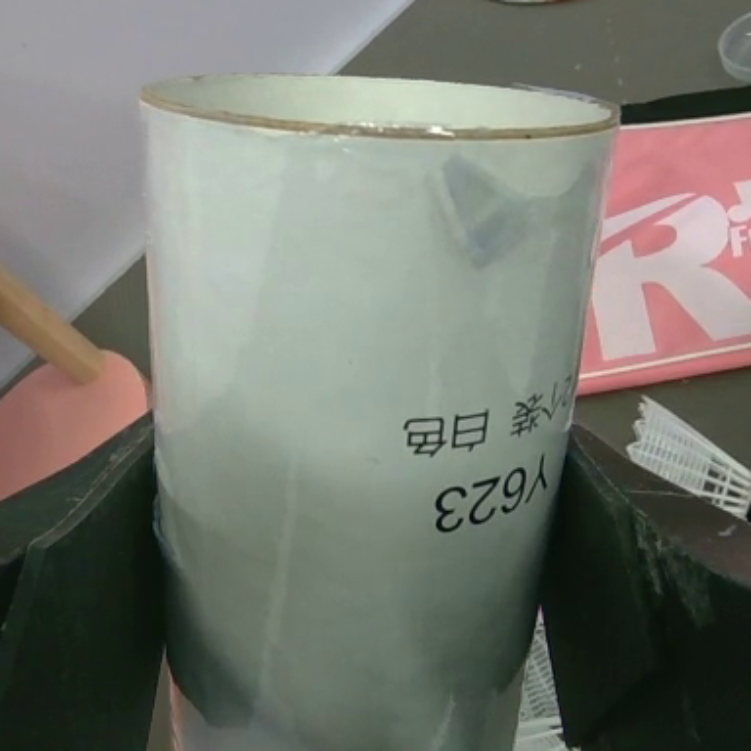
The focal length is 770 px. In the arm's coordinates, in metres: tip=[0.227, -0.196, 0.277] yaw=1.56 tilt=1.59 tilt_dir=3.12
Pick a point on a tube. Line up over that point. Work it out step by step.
Tube: pixel (370, 343)
Spot straight below the gripper: (592, 710)
Gap right in the picture ≈ 0.028 m (as if seen from straight overhead; perspective puts the point's pixel left of the landing spot)
Gap up in the picture ≈ -0.033 m (as if seen from straight overhead; perspective puts the point's pixel above the landing spot)
Picture right, in the arm's axes = (cos(yaw), sin(yaw)) = (cos(1.56), sin(1.56)) = (0.011, 1.000)
Picture up, in the arm's axes = (-sin(yaw), cos(yaw)) = (-1.000, 0.011)
Move = gap right · picture right + gap up · picture up = 0.028 · (0.011, 1.000) + (-0.033) · (-1.000, 0.011) = (0.033, 0.028) m
New position = tip + move = (0.227, -0.196) + (0.033, 0.028) = (0.260, -0.168) m
Distance to move = √(0.033² + 0.028²) = 0.043 m
Already lined up (within 0.02 m)? 0.043 ≥ 0.02, so no
